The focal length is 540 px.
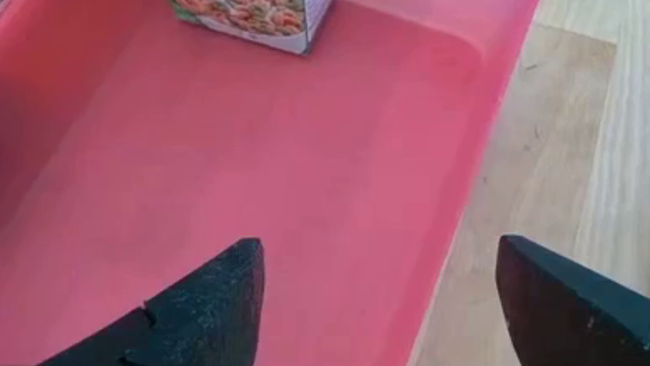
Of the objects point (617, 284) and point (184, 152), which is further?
point (184, 152)

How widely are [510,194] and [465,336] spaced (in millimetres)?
64

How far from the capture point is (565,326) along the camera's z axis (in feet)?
0.266

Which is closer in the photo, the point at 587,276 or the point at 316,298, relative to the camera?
the point at 587,276

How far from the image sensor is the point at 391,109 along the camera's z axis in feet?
0.826

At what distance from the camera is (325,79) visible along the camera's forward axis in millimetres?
259

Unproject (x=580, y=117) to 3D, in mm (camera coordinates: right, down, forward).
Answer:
(118, -30, 247)

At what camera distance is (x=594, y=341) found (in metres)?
0.074

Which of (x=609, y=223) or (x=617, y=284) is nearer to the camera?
(x=617, y=284)

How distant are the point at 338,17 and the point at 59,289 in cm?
18.0

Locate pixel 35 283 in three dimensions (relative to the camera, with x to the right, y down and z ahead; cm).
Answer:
(-12.1, 4.2, 22.7)

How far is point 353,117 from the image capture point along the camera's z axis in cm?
25.1

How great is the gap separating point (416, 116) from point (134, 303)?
147 millimetres

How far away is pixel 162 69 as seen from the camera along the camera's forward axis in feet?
0.866

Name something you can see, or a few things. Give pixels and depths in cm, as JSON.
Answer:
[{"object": "pink tray", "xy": [289, 171], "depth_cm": 24.2}]

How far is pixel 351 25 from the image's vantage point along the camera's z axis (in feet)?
0.884

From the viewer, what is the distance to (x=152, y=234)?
9.21 inches
